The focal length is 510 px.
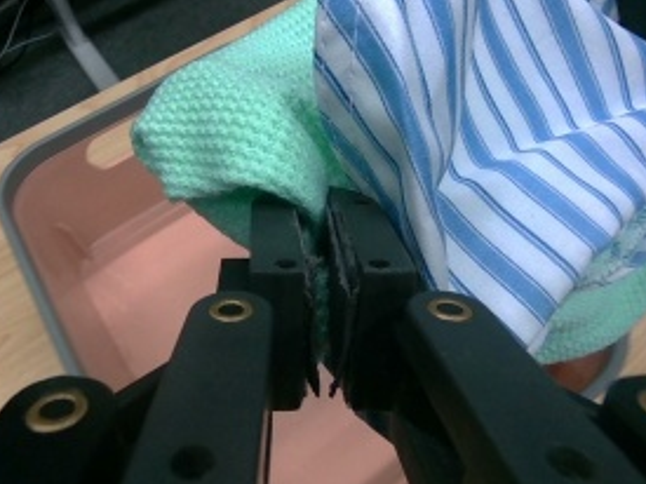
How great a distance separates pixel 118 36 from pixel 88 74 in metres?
0.200

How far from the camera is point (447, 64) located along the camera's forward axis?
3.71 inches

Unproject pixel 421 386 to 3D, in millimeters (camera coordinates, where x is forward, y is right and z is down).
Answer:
(76, 14, 21)

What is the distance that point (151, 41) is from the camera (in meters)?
1.600

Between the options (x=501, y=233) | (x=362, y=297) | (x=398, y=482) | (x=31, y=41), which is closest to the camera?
(x=362, y=297)

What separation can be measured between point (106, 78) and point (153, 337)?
1427mm

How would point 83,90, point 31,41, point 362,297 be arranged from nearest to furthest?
point 362,297
point 83,90
point 31,41

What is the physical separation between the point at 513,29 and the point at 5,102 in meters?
1.776

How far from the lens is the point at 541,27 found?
0.108 m

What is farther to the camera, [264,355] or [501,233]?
[501,233]

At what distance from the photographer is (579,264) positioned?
100mm

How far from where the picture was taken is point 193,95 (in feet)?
0.337

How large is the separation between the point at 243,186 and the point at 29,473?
0.064 meters

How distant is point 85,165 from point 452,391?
0.960 feet

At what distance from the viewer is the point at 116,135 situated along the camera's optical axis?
313 mm

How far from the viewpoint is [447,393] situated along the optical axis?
0.210 feet

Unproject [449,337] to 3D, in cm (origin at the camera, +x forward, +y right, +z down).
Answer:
(7.1, 1.7, 1.3)

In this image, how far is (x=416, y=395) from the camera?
0.077 metres

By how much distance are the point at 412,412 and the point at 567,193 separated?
0.182 ft

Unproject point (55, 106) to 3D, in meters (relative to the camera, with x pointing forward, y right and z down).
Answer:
(1.473, -0.812, -0.411)

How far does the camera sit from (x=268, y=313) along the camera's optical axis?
74 mm

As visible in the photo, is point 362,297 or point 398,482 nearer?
point 362,297
